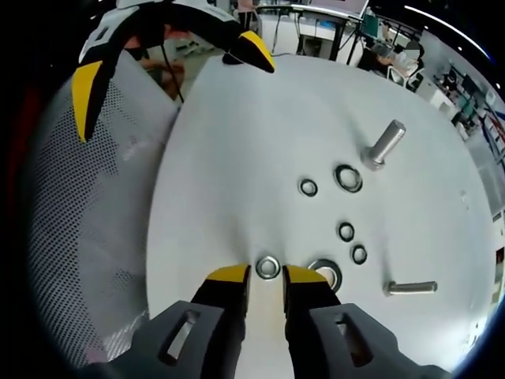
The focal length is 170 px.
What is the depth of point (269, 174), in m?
0.159
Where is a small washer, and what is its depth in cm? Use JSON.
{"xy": [268, 268], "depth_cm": 12.2}
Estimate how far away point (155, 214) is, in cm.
14.0
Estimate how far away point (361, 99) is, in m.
0.239
